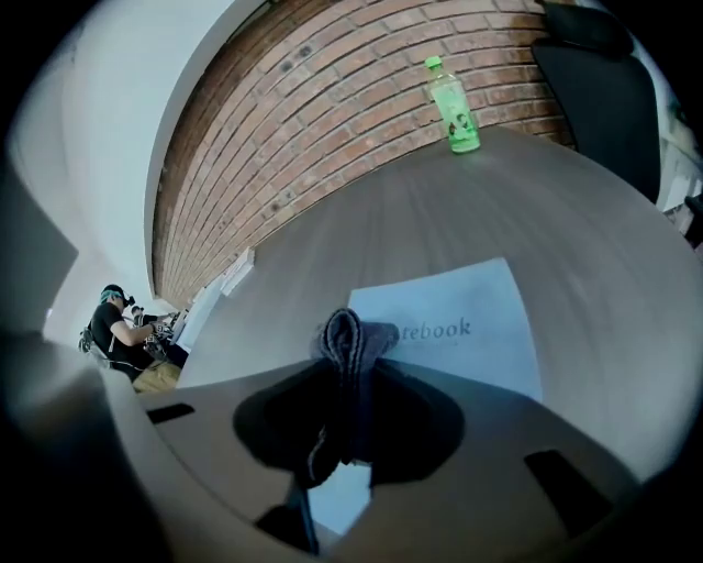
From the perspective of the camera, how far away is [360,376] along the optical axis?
0.288 ft

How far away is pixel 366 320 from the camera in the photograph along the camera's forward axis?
149 millimetres

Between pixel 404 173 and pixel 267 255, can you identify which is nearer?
pixel 404 173

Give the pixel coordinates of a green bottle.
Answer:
(453,105)

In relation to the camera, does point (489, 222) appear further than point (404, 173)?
No

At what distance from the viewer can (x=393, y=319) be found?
13.4cm

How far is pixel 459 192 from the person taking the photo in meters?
0.196

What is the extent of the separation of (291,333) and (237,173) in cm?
69.9

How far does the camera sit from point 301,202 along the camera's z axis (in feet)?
1.999

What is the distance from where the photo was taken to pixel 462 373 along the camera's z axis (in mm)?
81

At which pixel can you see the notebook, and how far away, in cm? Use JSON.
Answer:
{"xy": [472, 313], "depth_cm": 9.9}

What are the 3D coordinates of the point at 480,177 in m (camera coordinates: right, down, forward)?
(0.197, -0.151, 0.190)

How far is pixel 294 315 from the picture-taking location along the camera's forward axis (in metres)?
0.229

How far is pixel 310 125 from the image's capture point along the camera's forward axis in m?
0.397

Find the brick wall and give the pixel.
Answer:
[331, 111]

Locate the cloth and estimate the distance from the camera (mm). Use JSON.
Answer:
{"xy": [352, 333], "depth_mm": 97}

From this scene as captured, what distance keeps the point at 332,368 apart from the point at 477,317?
0.333 feet

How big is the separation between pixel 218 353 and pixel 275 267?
0.841ft

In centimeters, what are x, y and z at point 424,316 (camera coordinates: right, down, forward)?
(5.7, 3.1, 12.0)

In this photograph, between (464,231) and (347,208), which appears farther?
(347,208)

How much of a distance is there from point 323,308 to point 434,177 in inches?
11.74
